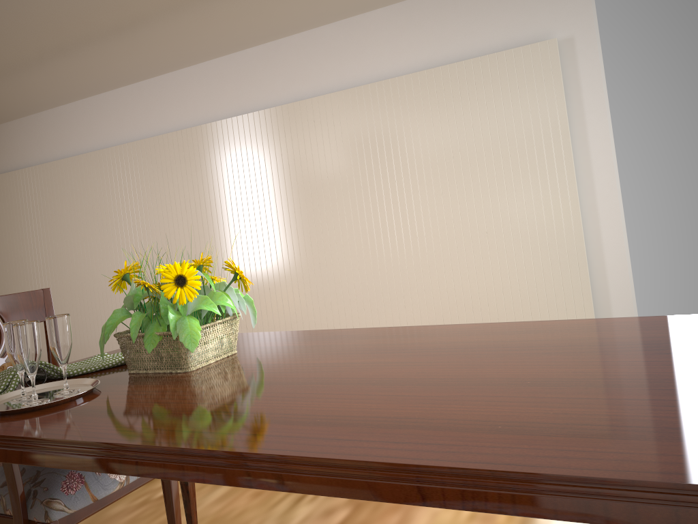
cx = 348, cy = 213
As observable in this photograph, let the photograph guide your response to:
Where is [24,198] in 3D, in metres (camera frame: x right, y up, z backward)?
(-3.10, 0.14, -5.74)

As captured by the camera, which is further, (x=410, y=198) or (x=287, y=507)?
(x=410, y=198)

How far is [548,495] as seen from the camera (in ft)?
1.80

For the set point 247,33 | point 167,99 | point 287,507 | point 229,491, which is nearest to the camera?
point 287,507

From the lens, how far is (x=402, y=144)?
13.1 feet

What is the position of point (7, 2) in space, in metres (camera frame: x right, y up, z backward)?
(-1.86, 1.15, -3.27)

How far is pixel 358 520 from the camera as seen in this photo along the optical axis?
82.0 inches

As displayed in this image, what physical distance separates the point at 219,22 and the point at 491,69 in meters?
1.79

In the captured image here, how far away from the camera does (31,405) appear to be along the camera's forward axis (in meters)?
1.06

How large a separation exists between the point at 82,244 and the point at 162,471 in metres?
5.12

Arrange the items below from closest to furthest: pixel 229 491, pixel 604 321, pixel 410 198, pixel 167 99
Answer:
pixel 604 321 < pixel 229 491 < pixel 410 198 < pixel 167 99

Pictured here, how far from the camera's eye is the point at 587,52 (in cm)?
351

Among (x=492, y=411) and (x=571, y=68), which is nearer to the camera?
(x=492, y=411)

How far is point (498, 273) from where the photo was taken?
3.73 meters

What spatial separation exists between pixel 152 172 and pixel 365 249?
2.03 meters

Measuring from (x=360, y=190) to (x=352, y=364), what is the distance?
3.09 metres

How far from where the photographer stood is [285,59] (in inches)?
175

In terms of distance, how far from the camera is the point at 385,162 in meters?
4.04

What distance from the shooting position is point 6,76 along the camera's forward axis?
4.53 meters

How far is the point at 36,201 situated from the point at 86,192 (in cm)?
69

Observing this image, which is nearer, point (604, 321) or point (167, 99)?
point (604, 321)

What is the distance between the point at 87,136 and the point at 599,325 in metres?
5.21

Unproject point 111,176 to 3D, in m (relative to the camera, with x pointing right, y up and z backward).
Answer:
(-2.05, 0.32, -5.21)
